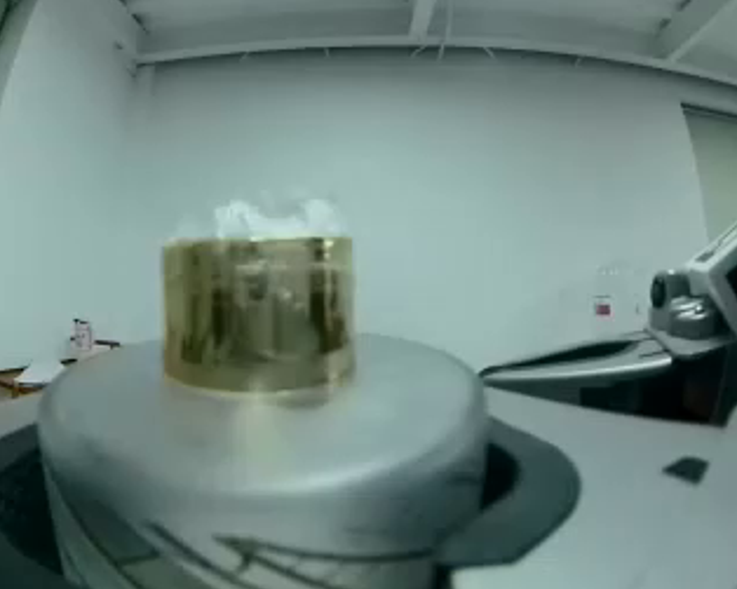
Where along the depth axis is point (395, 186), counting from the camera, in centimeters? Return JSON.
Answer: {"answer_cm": 219.4}
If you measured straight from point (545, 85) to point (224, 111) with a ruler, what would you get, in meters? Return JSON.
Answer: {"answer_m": 2.331}
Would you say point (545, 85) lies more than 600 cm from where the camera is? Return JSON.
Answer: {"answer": false}
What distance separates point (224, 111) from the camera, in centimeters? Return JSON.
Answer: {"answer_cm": 204.2}
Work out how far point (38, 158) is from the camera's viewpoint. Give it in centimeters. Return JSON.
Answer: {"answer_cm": 118.1}
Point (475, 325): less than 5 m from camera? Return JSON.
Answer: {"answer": true}
